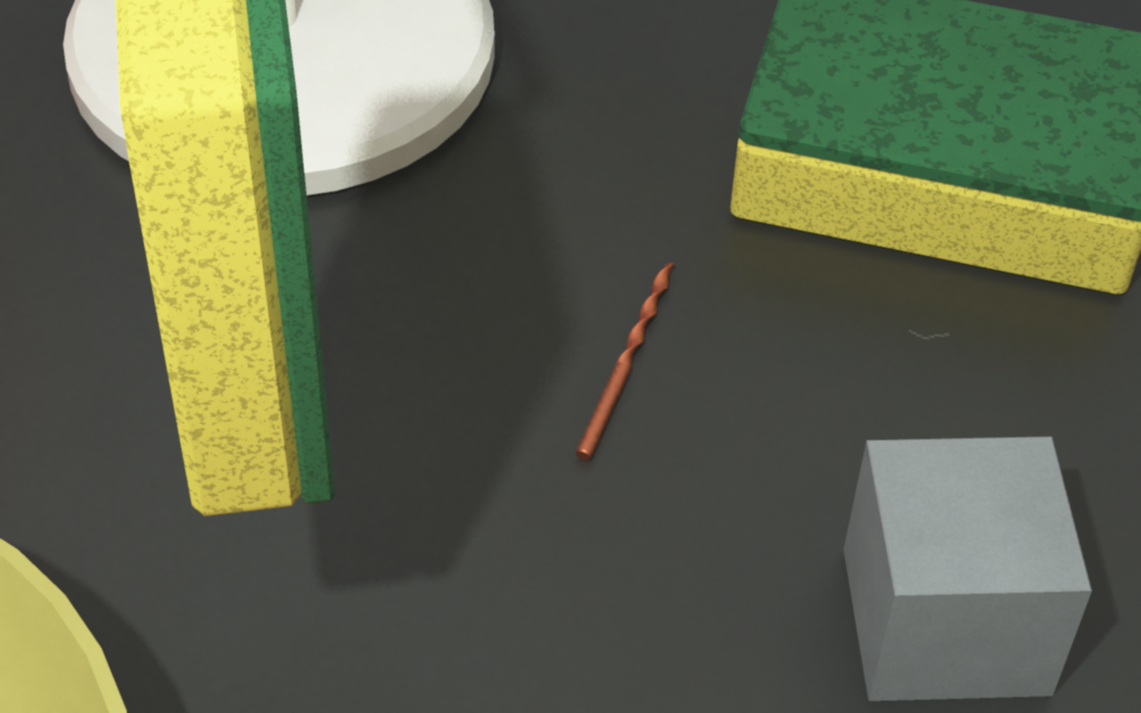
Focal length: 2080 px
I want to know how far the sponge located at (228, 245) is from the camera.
13 inches

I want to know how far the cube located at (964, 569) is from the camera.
17 inches

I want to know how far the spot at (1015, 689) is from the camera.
18 inches

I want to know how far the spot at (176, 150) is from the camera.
12 inches

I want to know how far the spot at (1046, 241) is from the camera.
21 inches

